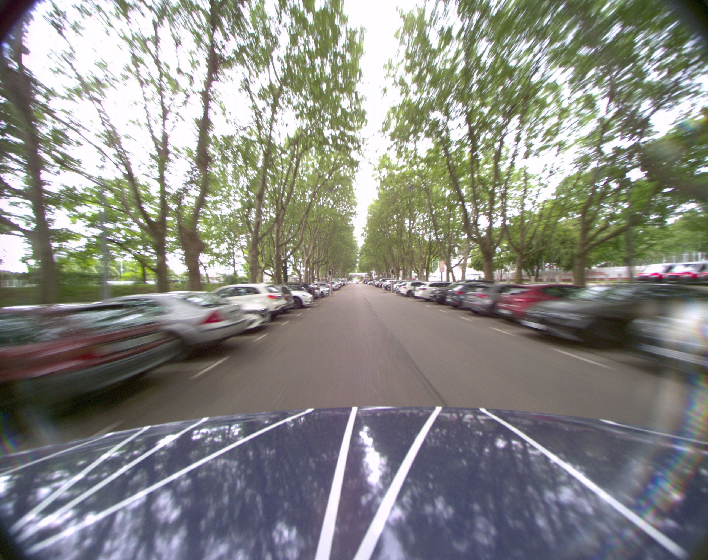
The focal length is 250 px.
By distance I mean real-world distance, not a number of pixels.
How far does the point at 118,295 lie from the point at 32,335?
21.9m

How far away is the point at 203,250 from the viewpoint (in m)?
12.2

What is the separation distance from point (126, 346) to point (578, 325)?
8.24 meters

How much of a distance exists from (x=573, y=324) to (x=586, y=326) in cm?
28

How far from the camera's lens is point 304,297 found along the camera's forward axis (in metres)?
15.1

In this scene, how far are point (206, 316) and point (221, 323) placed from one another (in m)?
0.33

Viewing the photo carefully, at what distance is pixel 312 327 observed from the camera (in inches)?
365

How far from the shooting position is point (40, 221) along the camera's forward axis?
11.7 meters

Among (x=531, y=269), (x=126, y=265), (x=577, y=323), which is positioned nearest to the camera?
(x=577, y=323)

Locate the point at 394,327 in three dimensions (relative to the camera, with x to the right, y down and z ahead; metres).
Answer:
(1.39, 1.56, 8.77)

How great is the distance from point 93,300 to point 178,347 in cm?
1905

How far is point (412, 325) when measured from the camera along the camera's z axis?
9.04 meters

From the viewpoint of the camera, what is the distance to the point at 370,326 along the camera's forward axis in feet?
29.6

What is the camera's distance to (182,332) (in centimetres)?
500

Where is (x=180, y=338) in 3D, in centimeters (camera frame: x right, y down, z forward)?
(-351, 111, 499)

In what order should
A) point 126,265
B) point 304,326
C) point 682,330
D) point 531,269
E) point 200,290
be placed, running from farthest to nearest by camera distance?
point 531,269, point 126,265, point 200,290, point 304,326, point 682,330

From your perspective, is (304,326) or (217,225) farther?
(217,225)

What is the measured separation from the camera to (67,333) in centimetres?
311

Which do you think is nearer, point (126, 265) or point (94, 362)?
point (94, 362)

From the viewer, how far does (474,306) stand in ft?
33.6

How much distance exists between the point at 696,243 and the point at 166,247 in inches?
2512

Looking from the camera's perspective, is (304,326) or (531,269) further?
(531,269)

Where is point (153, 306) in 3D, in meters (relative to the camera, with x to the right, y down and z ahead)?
(-4.23, 0.50, 5.21)
